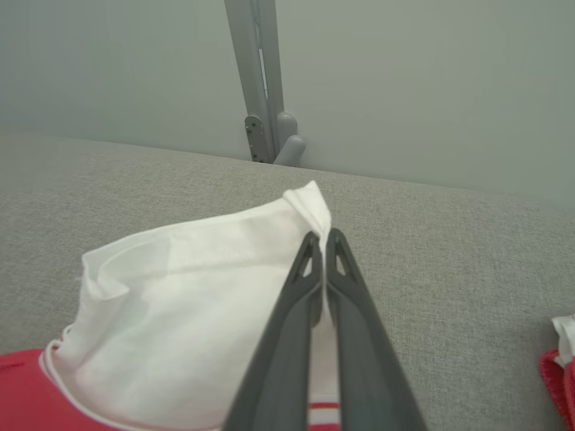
**What's the range from the camera to pixel 7,178 in cm?**
28.0

**delta depth pixel 495,145 vs pixel 43,227 in cm?**
17.1

**Looking at this photo, what's the depth of pixel 258,91 in cm?**
43.8

**Check: pixel 52,297 nearer than 10 cm to camera? Answer yes or no.**
No

**Which has the lower depth value, pixel 526,288 or pixel 61,208?**
pixel 526,288

